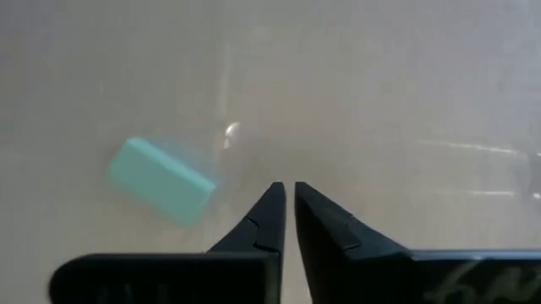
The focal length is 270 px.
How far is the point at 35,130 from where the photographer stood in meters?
0.181

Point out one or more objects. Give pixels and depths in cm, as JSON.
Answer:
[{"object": "teal block", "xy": [161, 181], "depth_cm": 17.1}]

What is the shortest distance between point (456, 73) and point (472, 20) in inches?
1.55

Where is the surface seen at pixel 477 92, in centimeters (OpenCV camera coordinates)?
(14.8, -4.1, 19.3)

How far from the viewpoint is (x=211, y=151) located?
0.186 meters

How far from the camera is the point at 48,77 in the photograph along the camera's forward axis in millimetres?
181

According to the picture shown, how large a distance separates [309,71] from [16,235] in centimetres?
22.4

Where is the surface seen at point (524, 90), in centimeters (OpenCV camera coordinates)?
(18.3, -4.2, 19.5)

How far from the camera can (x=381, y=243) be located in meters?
0.061

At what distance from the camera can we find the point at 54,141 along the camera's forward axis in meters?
0.181

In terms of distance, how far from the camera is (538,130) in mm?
196

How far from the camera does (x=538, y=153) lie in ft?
0.647

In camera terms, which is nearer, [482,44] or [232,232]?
[232,232]

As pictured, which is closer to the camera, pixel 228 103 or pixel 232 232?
pixel 232 232

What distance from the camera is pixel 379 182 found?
0.191 meters

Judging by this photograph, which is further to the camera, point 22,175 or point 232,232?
point 22,175

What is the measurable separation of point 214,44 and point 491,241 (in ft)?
0.788

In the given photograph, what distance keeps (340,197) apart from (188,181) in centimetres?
10.1
